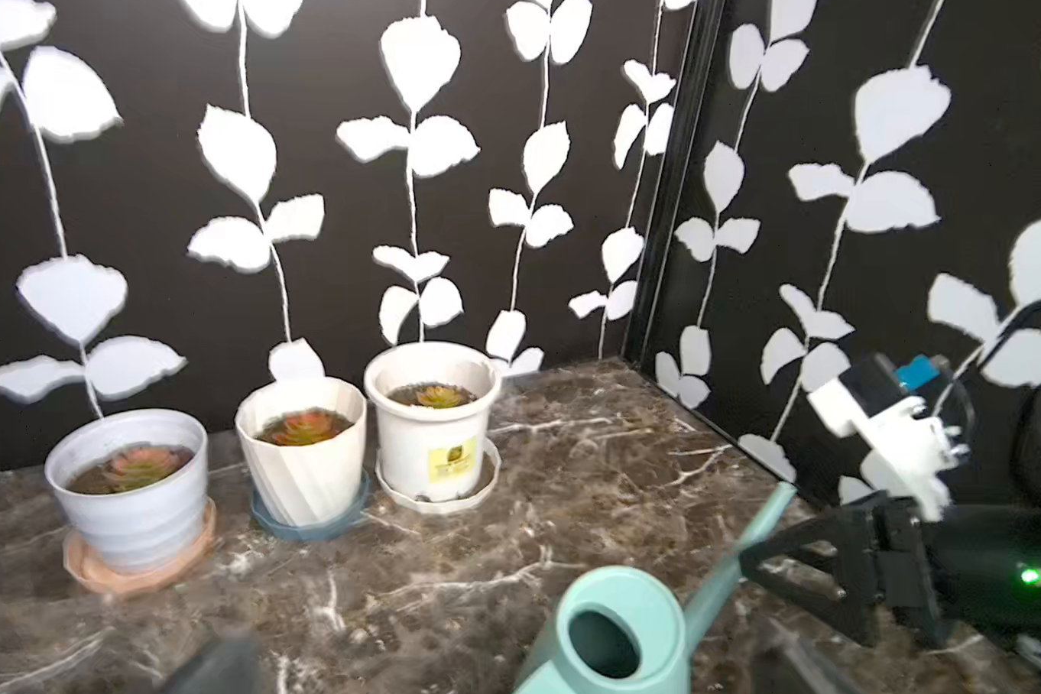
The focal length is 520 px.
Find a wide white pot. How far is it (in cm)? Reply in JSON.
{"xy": [144, 524], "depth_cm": 48.0}
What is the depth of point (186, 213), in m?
0.63
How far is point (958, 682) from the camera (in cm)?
50.4
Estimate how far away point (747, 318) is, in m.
0.86
